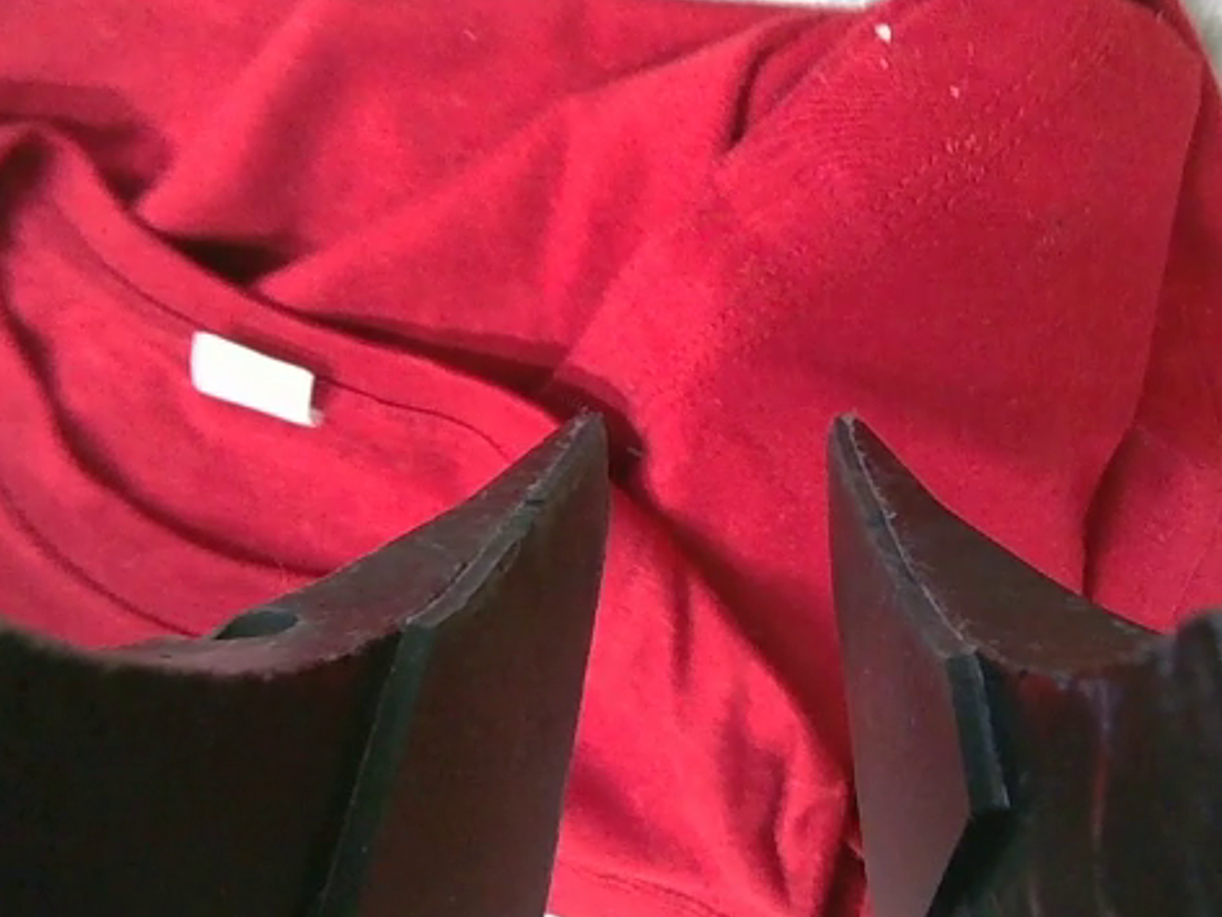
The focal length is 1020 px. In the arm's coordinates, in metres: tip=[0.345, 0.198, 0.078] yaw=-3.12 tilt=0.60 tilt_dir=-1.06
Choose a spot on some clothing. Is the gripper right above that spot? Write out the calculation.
Clothing: at (951, 208)
Spot straight below the gripper: (770, 373)
Error right in the image ≈ 0.029 m
Error up in the image ≈ 0.030 m
Image right, in the arm's axes = (cos(yaw), sin(yaw)) = (cos(-3.12), sin(-3.12)) = (-1.000, -0.022)
Image up, in the arm's axes = (-sin(yaw), cos(yaw)) = (0.022, -1.000)
Move = error right · image right + error up · image up = 0.029 · (-1.000, -0.022) + 0.030 · (0.022, -1.000) = (-0.028, -0.031) m
Target = tip + move = (0.345, 0.198) + (-0.028, -0.031) = (0.317, 0.167) m
Length of the move = √((-0.028)² + (-0.031)²) = 0.042 m
Lined up (within 0.02 m)? 0.042 ≥ 0.02, so no
